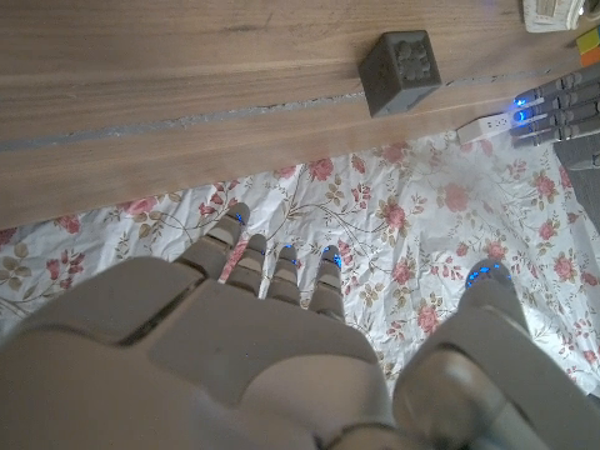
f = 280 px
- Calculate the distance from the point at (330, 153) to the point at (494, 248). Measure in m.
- About 0.505 m apart.
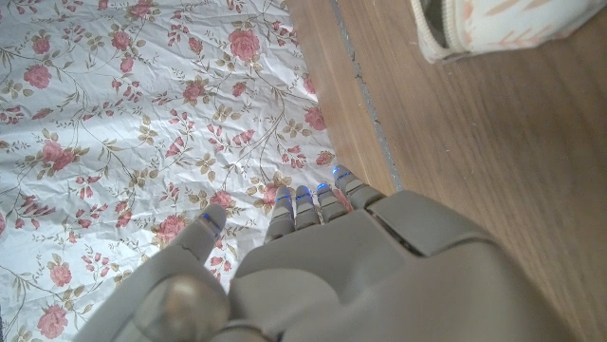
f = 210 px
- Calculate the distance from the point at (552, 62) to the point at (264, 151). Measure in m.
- About 0.457 m apart.
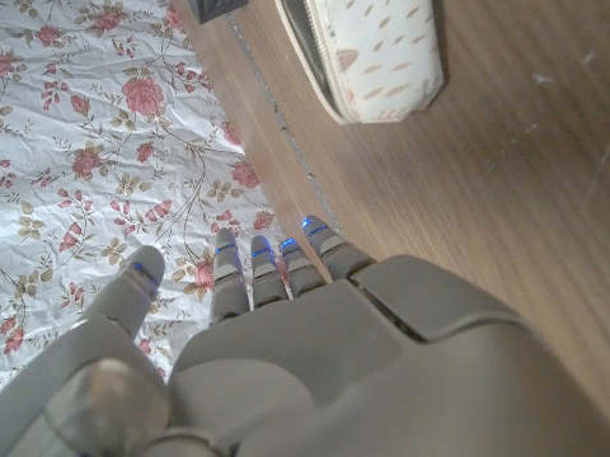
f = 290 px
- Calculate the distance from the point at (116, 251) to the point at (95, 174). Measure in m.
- About 0.152 m apart.
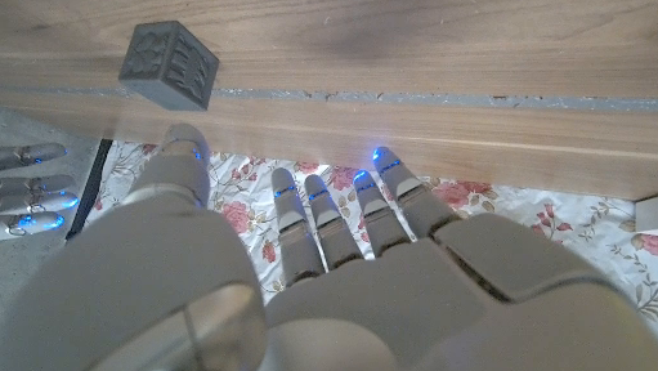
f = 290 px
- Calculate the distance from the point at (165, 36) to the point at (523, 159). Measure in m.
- About 0.414 m apart.
